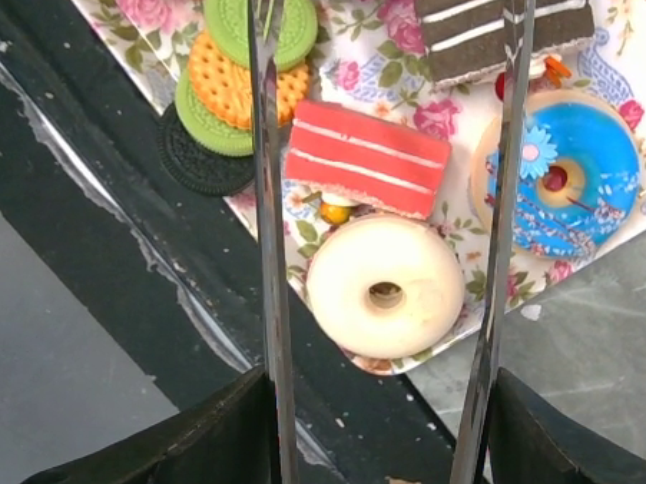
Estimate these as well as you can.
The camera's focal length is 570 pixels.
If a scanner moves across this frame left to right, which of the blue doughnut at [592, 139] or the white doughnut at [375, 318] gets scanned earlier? the white doughnut
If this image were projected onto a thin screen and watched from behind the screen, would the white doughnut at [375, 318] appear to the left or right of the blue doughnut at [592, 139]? right
